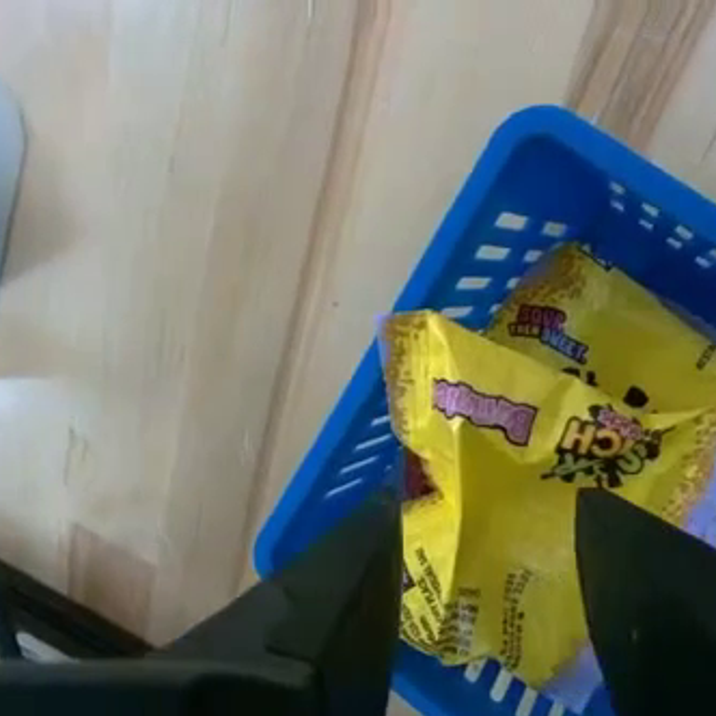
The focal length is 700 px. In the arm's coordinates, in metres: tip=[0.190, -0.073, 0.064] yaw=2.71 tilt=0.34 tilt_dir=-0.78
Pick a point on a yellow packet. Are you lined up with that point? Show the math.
Yellow packet: at (518, 438)
Spot straight below the gripper: (522, 465)
Offset right in the image: about 0.000 m
Offset up in the image: about 0.005 m
Image right, in the arm's axes = (cos(yaw), sin(yaw)) = (cos(2.71), sin(2.71)) = (-0.908, 0.418)
Image up, in the arm's axes = (-sin(yaw), cos(yaw)) = (-0.418, -0.908)
Move = offset right * image right + offset up * image up = 0.000 * (-0.908, 0.418) + 0.005 * (-0.418, -0.908) = (-0.002, -0.005) m
New position = tip + move = (0.190, -0.073) + (-0.002, -0.005) = (0.188, -0.078) m
Distance to move = sqrt((-0.002)^2 + (-0.005)^2) = 0.005 m
Lined up (within 0.02 m)? 0.005 < 0.02, so yes
